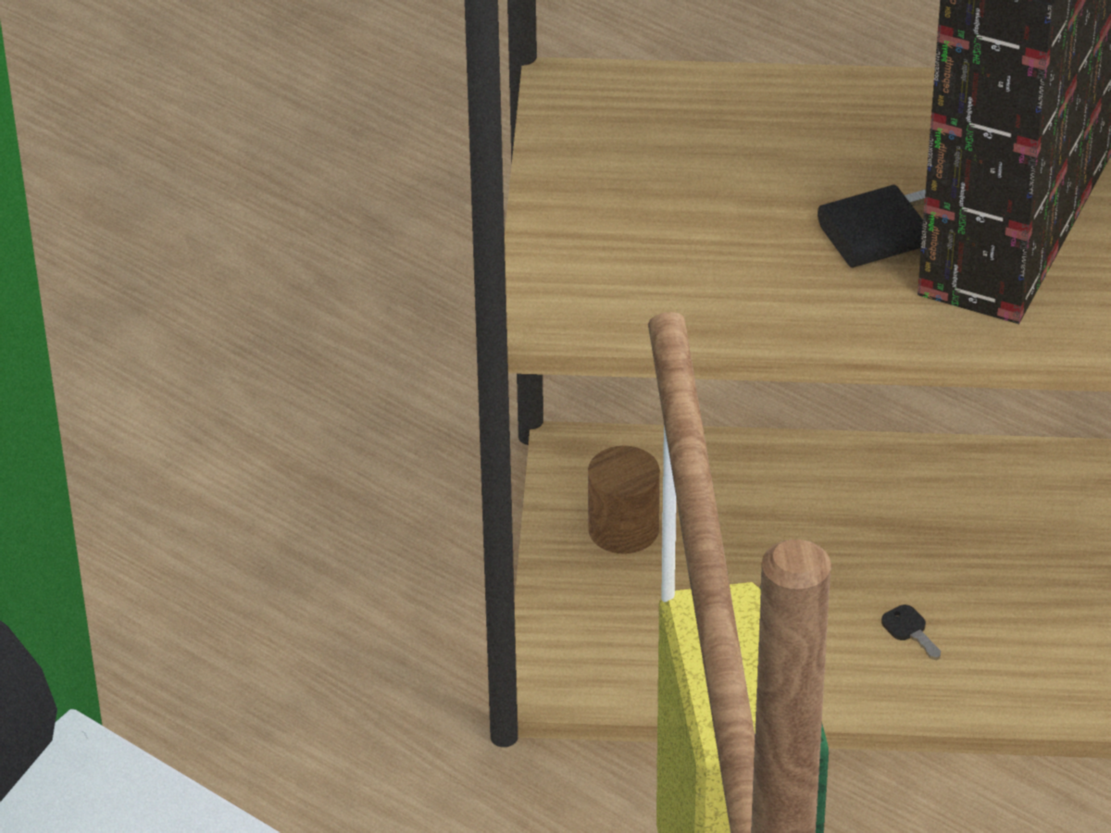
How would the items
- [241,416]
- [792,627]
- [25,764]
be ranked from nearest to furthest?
[792,627] < [25,764] < [241,416]

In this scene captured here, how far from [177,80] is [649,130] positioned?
0.623m

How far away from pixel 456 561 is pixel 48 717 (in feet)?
4.317

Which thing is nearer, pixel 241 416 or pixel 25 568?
pixel 25 568

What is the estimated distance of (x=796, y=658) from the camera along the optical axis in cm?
66.2

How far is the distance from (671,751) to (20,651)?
0.548 feet

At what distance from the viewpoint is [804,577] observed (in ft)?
2.130

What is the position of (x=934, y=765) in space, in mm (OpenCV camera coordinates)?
(219, 202, 2112)

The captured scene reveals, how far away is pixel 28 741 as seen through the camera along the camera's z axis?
91.6 centimetres

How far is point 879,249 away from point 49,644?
936 mm

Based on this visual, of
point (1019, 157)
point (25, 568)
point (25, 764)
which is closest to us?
point (25, 764)

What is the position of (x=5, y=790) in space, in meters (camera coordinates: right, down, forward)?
(-0.139, 0.094, 0.919)

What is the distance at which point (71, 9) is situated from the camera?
2.646m

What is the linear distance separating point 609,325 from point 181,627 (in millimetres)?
404

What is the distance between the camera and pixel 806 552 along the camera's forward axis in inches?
25.70

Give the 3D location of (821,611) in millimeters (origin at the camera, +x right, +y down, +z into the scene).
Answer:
(48, 35, 656)

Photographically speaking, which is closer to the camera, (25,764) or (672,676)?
(672,676)

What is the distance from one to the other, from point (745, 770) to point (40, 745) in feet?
0.791

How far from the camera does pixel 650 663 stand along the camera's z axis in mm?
2154

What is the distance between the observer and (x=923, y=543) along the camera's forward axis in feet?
7.294

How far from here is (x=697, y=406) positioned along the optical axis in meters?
0.805

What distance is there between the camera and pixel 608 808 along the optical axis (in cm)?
209.1

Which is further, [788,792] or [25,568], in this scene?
[25,568]
